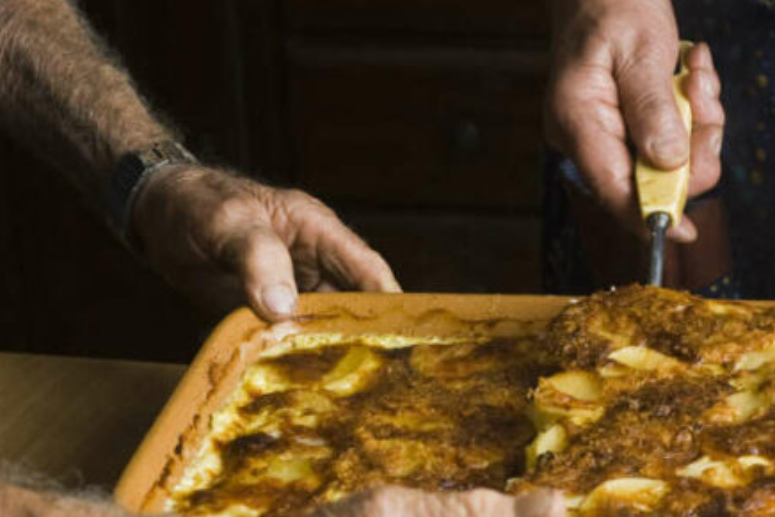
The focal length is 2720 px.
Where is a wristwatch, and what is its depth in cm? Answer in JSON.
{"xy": [135, 182], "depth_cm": 149.7}
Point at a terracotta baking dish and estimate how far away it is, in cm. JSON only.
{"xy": [511, 317], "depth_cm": 134.3}
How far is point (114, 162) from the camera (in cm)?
151.7
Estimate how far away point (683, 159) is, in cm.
138.0
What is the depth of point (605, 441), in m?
1.187
